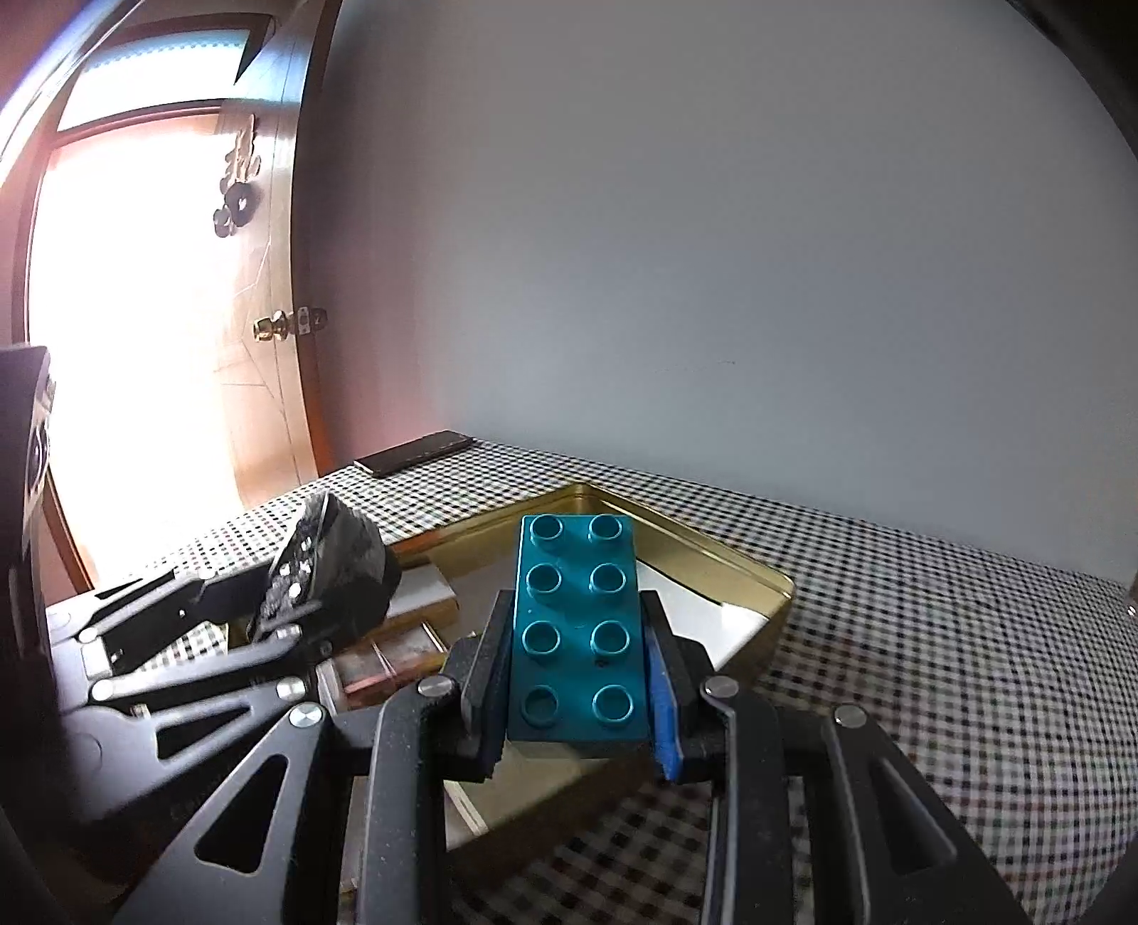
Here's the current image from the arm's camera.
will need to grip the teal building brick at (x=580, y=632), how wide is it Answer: 0.029 meters wide.
